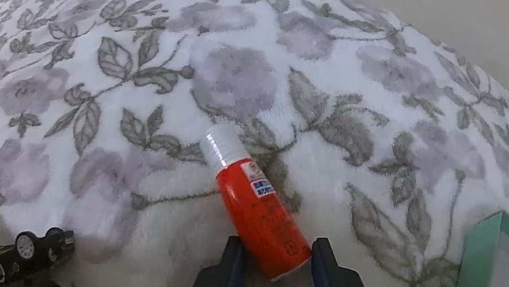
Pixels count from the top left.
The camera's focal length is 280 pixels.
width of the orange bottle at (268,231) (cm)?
2.2
